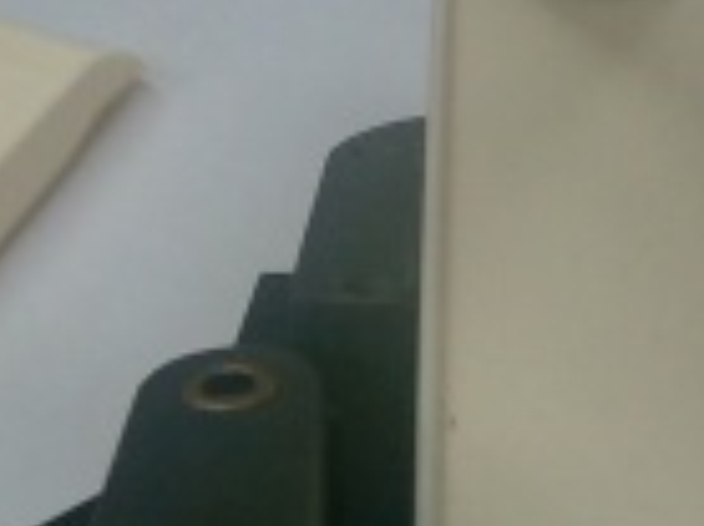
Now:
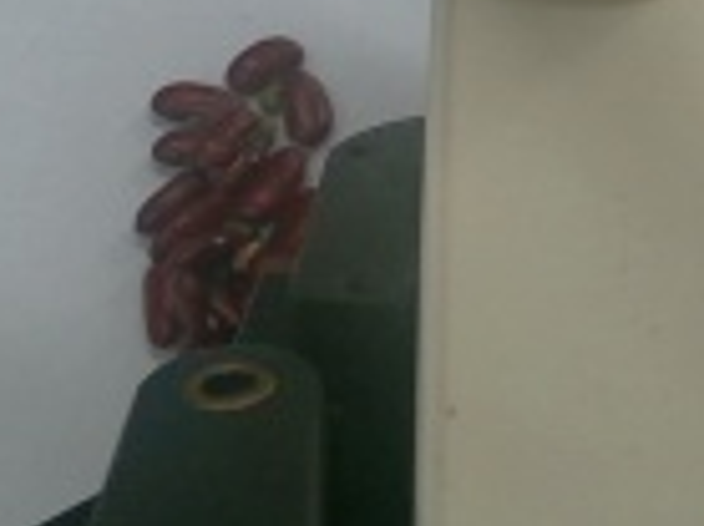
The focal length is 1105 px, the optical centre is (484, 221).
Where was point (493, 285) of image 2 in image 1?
moved
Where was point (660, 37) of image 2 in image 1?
moved
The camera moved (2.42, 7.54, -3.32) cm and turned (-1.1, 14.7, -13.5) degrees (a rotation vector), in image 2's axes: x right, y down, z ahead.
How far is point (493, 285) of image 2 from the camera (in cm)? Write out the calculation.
Same point in image 1: it moved, so can't triangulate
Depth by eye ≈ 7.8 cm
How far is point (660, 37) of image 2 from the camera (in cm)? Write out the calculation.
Same point in image 1: it moved, so can't triangulate
Depth by eye ≈ 9.1 cm
